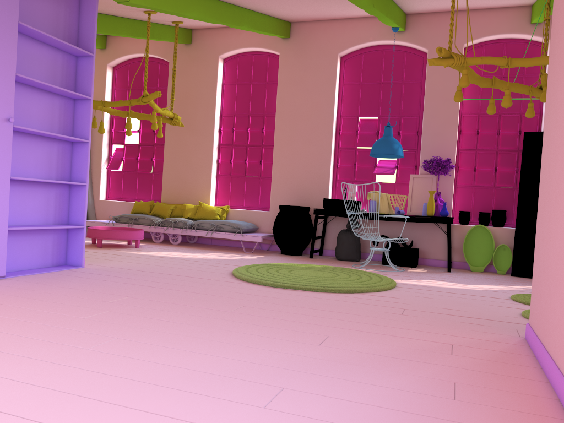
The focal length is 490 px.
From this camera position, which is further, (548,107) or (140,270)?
(140,270)

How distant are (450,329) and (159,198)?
295 inches

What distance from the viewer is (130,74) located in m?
10.2

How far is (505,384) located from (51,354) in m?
2.31

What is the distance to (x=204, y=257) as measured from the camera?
716cm

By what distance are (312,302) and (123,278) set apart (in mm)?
1961

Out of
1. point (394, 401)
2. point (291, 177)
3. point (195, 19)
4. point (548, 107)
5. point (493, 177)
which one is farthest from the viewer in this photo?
point (291, 177)

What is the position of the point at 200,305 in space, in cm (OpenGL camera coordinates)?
(-64, -70, -383)

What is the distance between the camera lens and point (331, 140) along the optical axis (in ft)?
28.0

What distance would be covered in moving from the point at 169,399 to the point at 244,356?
2.22 feet

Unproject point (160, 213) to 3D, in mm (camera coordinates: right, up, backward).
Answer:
(-2283, 69, -9141)

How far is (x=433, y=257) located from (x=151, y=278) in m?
4.82

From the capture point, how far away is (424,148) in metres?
8.00

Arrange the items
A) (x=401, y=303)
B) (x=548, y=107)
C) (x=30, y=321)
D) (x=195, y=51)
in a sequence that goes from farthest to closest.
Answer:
1. (x=195, y=51)
2. (x=401, y=303)
3. (x=548, y=107)
4. (x=30, y=321)

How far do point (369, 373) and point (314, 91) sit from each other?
6844 millimetres

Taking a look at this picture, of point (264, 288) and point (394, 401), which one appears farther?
point (264, 288)

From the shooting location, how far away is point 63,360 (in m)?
2.41

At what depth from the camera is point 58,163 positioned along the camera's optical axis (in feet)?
17.3

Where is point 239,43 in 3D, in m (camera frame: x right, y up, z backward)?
(-0.79, 3.24, -9.13)

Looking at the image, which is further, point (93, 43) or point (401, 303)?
point (93, 43)

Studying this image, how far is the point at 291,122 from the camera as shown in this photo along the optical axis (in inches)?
346

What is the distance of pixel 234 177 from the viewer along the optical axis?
9401 mm

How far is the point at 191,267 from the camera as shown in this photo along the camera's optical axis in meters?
5.97
